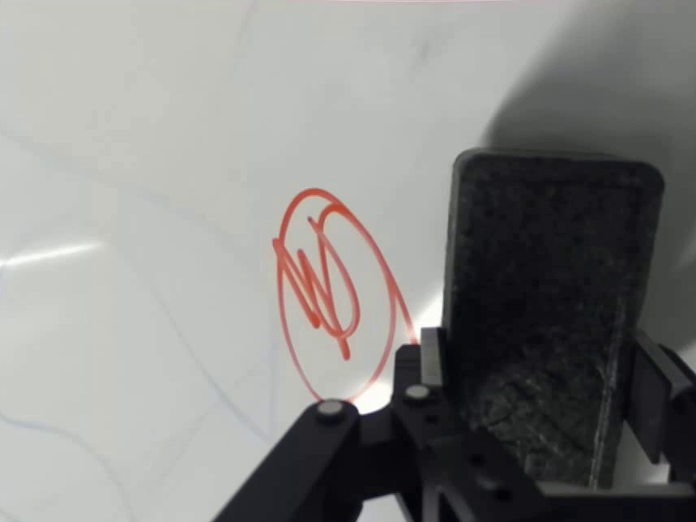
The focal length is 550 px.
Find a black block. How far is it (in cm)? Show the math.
Position in the image: (548, 267)
Opposite edges: (443, 299), (635, 330)
Apparent size = √((635 - 443)² + (330 - 299)²) = 194 px
Physical size ≈ 5.1 cm
Depth = focal length × physical size / apparent size = 550 × 5.1 / 194 = 14.5 cm
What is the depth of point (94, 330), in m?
0.228
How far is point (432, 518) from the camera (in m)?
0.102
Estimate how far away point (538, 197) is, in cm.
13.7
